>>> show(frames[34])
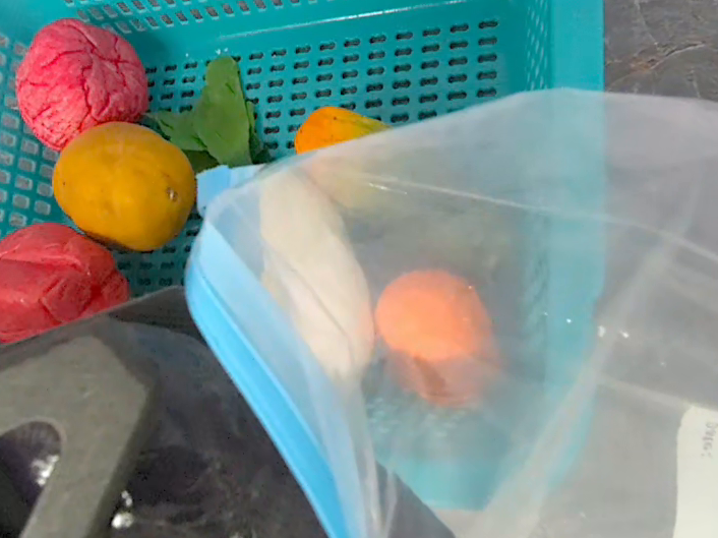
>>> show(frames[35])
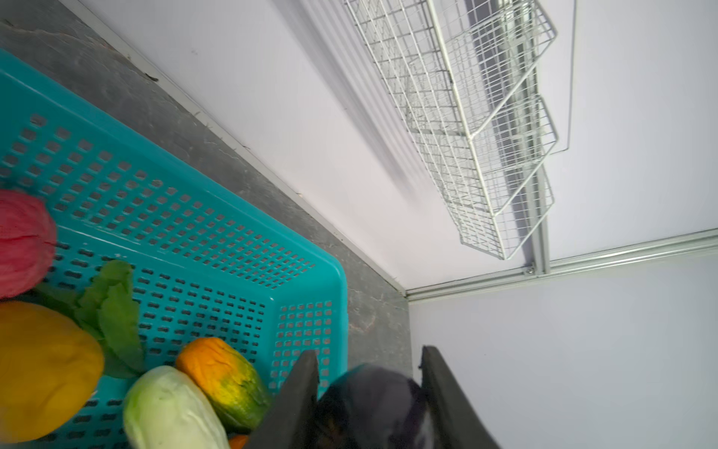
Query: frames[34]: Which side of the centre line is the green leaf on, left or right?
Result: left
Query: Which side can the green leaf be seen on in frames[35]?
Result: left
